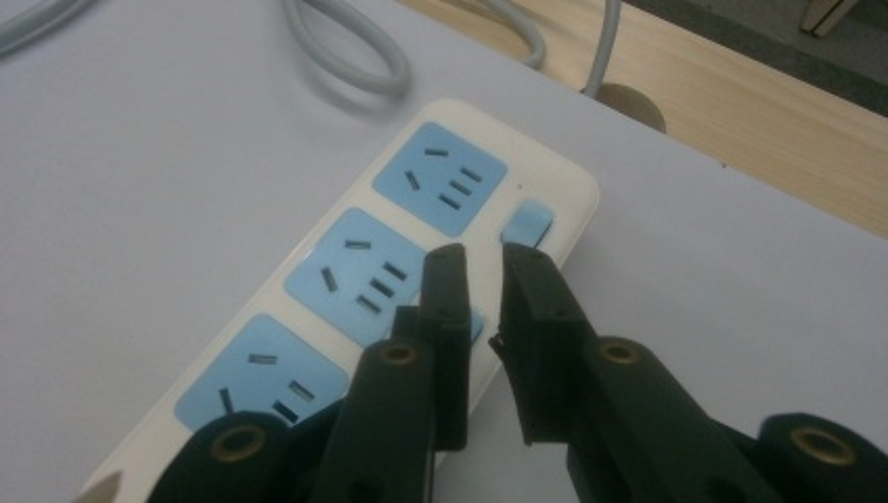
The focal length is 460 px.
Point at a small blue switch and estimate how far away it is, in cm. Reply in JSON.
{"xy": [528, 225], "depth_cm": 14.5}
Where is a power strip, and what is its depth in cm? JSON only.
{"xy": [463, 183], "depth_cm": 15.0}
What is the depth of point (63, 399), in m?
0.146
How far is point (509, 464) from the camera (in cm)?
14.4
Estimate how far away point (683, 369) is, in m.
0.159
